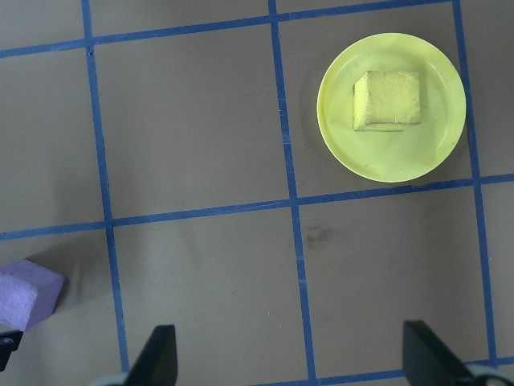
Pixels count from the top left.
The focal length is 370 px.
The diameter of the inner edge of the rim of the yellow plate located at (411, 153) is 17.4 centimeters.
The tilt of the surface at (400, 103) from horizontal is 1°.
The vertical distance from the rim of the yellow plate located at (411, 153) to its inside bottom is 1.5 centimeters.
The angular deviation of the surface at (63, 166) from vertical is 90°.
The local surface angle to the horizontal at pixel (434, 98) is 4°.
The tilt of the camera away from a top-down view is 2°.
